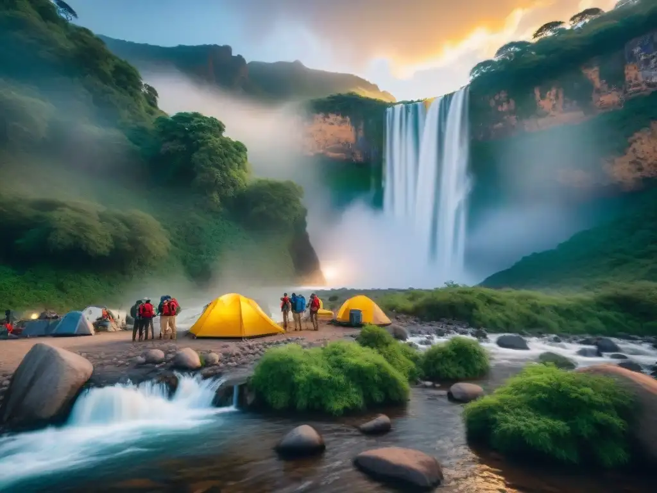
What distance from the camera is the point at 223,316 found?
14523mm

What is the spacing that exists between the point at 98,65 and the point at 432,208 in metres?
40.3

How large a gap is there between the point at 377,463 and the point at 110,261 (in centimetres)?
2780

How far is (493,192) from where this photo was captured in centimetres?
5178

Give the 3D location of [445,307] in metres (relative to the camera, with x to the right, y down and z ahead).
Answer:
(6.75, 3.49, 23.39)

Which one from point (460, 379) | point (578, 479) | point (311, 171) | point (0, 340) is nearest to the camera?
point (578, 479)

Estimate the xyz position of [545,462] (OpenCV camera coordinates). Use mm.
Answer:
(3303, 3293, 6191)

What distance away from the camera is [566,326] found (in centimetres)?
2206

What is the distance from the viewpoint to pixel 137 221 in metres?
30.4

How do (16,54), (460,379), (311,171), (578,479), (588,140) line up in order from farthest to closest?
(311,171), (588,140), (16,54), (460,379), (578,479)

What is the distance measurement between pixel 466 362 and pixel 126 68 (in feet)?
153

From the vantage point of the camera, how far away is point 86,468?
21.0 feet

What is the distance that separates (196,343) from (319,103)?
5841 centimetres

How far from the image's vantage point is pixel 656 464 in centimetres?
593

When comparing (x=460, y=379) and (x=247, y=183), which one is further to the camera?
(x=247, y=183)

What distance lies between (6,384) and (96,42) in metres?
42.7

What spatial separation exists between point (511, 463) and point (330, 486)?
9.30 feet

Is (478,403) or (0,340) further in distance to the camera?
(0,340)

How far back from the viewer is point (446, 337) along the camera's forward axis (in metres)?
17.8

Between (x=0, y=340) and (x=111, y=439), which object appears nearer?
(x=111, y=439)

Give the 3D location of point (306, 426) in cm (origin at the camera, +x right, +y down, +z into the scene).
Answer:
(-39, 316, 713)

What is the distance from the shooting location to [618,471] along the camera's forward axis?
5.93m

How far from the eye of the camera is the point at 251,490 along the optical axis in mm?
5488
